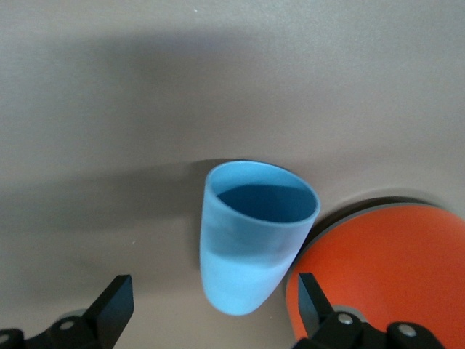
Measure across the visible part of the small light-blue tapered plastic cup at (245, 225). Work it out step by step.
Actual span ≈ 11.7 cm
Endpoints: (207, 298), (278, 166)
Span in pixels = √((278 - 207)² + (298 - 166)²) = 150 px
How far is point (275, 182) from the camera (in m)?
0.219
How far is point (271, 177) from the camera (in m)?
0.218
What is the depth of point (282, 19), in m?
0.172
